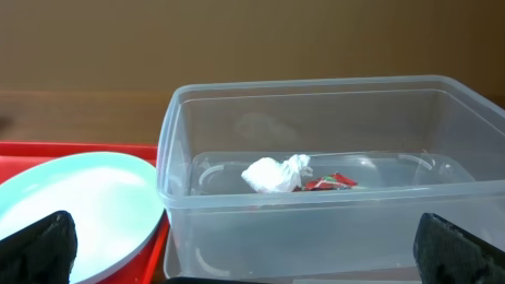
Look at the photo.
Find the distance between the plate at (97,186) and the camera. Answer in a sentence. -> It's roughly 386 mm from the lens.
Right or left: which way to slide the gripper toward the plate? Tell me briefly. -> Left for the plate.
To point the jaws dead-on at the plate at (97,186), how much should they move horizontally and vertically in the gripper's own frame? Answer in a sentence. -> Move the gripper 164 mm to the left and 176 mm down.
